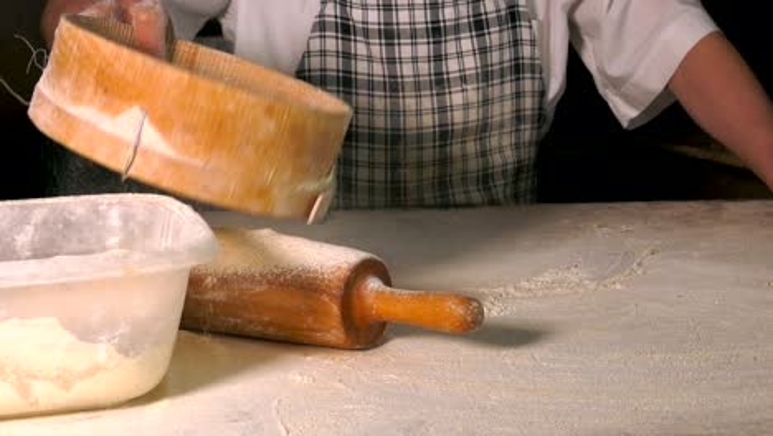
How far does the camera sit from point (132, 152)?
5.2 ft
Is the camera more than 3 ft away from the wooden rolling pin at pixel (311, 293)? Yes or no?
yes
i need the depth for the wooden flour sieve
5.2 ft
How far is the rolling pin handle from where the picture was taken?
5.5 ft
